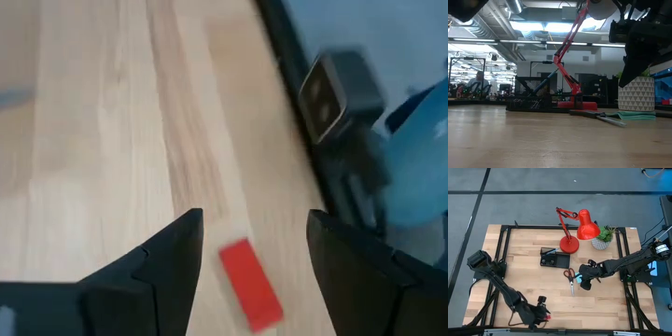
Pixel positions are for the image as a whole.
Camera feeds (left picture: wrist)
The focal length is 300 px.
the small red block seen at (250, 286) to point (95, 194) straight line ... 12 cm
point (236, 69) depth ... 25 cm
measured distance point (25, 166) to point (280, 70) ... 21 cm
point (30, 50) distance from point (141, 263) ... 26 cm
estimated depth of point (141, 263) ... 6 cm
